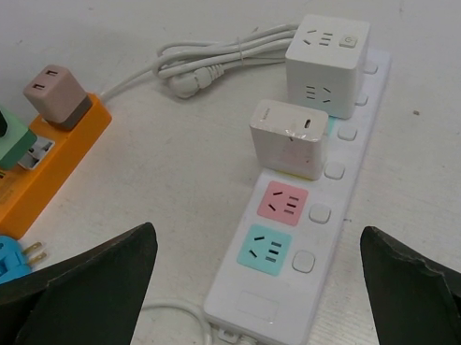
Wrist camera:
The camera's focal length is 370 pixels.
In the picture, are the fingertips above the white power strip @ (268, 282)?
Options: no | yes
yes
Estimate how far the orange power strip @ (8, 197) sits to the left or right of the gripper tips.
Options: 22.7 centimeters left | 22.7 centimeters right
22.7 centimeters left
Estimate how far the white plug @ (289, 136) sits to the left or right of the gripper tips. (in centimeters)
1.8 centimeters right
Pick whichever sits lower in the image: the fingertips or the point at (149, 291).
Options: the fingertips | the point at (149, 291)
the point at (149, 291)
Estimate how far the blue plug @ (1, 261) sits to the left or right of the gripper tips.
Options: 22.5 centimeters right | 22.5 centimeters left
22.5 centimeters left
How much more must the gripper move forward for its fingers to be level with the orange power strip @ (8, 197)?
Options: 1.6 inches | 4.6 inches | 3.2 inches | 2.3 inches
4.6 inches
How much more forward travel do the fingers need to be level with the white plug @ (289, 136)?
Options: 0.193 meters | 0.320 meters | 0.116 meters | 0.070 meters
0.116 meters
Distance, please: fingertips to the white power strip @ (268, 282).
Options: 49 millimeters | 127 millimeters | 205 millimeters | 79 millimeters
127 millimeters
